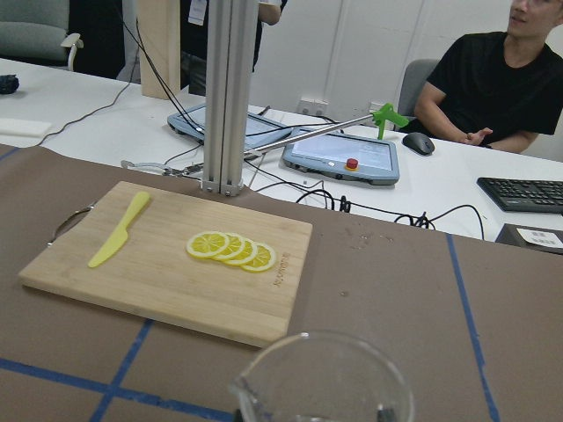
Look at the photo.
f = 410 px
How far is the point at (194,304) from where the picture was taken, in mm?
around 485 millimeters
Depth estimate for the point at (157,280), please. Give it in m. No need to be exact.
around 0.51 meters
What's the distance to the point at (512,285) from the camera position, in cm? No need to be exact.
around 61 centimeters
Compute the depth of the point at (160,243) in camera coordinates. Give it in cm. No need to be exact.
around 57 centimeters
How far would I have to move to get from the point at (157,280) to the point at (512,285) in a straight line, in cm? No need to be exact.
around 52 centimeters
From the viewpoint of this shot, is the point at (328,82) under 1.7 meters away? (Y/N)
N
